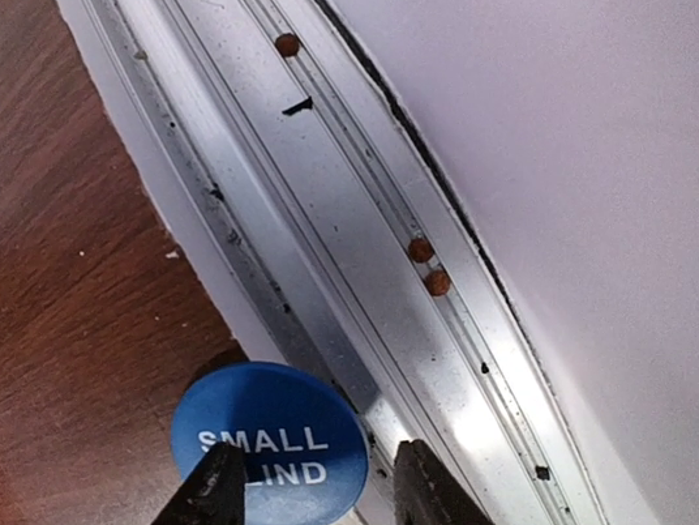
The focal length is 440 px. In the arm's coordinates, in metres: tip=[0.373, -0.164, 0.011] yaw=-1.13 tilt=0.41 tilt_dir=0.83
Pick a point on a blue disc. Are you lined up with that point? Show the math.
Blue disc: at (299, 434)
Going straight down, the gripper lands at: (319, 463)
Gap right in the image ≈ -0.003 m
Gap up in the image ≈ 0.012 m
Image right, in the arm's axes = (cos(yaw), sin(yaw)) = (cos(-1.13), sin(-1.13)) = (0.427, -0.904)
Image up, in the arm's axes = (-sin(yaw), cos(yaw)) = (0.904, 0.427)
Move = gap right × image right + gap up × image up = -0.003 × (0.427, -0.904) + 0.012 × (0.904, 0.427) = (0.010, 0.008) m
Target = tip + move = (0.373, -0.164) + (0.010, 0.008) = (0.383, -0.156) m
Distance to move = √(0.010² + 0.008²) = 0.013 m
Lined up (within 0.02 m)? 0.013 < 0.02, so yes
